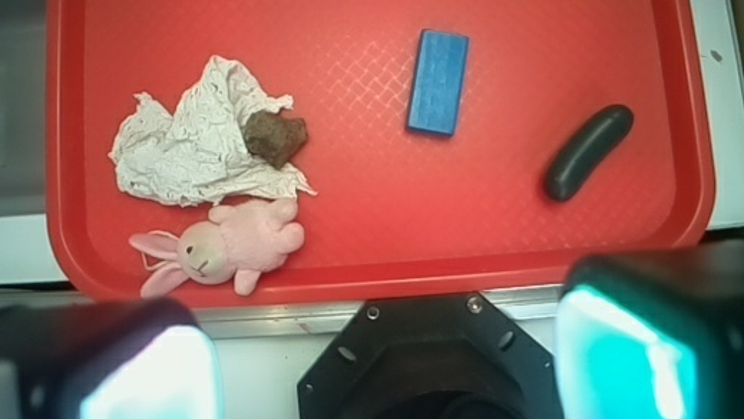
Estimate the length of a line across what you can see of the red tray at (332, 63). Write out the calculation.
Physical span: about 40.3 cm
Opposite edges: (47, 85), (693, 37)
Apparent span = sqrt((693 - 47)^2 + (85 - 37)^2) = 648 px
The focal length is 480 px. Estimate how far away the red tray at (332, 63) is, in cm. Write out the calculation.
Depth = focal length * physical span / apparent span = 480 * 40.3 / 648 = 29.9 cm
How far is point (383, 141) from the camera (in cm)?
29.2
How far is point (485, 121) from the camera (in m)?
0.295
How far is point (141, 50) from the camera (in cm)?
29.3
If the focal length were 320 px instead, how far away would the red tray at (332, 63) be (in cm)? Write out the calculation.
Depth = focal length * physical span / apparent span = 320 * 40.3 / 648 = 19.9 cm
